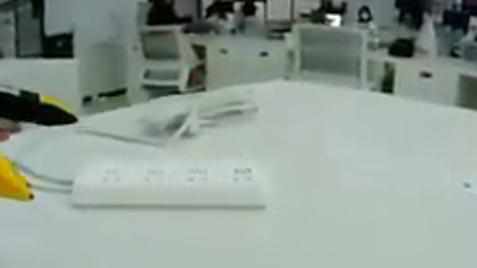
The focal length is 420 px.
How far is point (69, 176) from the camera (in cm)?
49.5
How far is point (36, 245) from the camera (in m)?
0.337
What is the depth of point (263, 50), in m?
3.011
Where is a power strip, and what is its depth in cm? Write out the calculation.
Location: (170, 182)
Endpoints: (71, 183), (267, 183)
Size in the image = 267 - 71 = 196 px
Actual size ≈ 20.8 cm
Depth = focal length · actual size / size in the image = 420 · 20.8 / 196 = 44.6 cm
